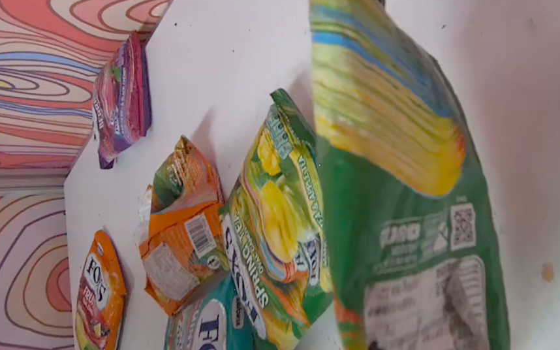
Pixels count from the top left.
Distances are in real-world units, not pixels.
Query: Next, the distance between the spot at (181, 246) and the spot at (312, 196). Reply in plain English.
Result: Between the spot at (181, 246) and the spot at (312, 196), the distance is 170mm.
Query: Distance from camera to the spot at (210, 57) minus distance to the spot at (312, 196): what is it? Reply in plain English.
Result: Relative to the spot at (312, 196), the spot at (210, 57) is further back by 173mm.
Query: how far is the spot at (66, 137) from the spot at (78, 115) in real life
Reply in plain English.
Result: The spot at (78, 115) and the spot at (66, 137) sit about 74mm from each other.
Query: From this vantage point, how far off is the spot at (226, 273)? Reply in plain English.
Result: The depth of the spot at (226, 273) is 395mm.
Query: How much distance separates the camera from the spot at (78, 115)? Reply in plain English.
Result: The estimated depth of the spot at (78, 115) from the camera is 786mm.
Query: The spot at (188, 186) — depth? Reply in plain English.
Result: Along the camera's viewing axis, the spot at (188, 186) is 428mm out.
Query: Between the spot at (226, 273) and the spot at (188, 186), how far is it? Reply in plain English.
Result: The estimated distance from the spot at (226, 273) to the spot at (188, 186) is 85mm.
